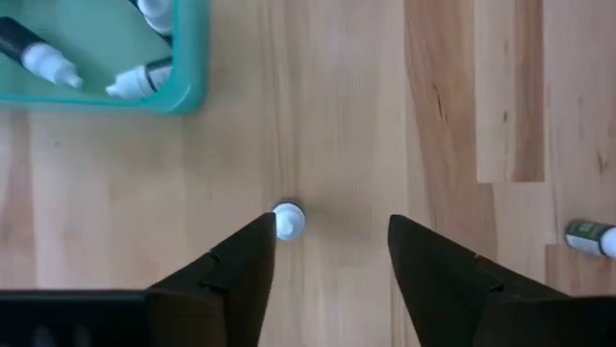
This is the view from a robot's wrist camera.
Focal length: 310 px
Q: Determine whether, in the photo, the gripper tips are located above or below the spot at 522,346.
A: above
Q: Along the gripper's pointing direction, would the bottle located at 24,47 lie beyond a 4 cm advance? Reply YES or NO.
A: YES
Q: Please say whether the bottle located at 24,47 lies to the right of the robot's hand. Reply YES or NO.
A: NO
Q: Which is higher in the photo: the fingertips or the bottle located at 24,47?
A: the bottle located at 24,47
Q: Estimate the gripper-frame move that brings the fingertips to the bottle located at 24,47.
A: 17.2 cm to the left / 6.4 cm up / 9.1 cm forward
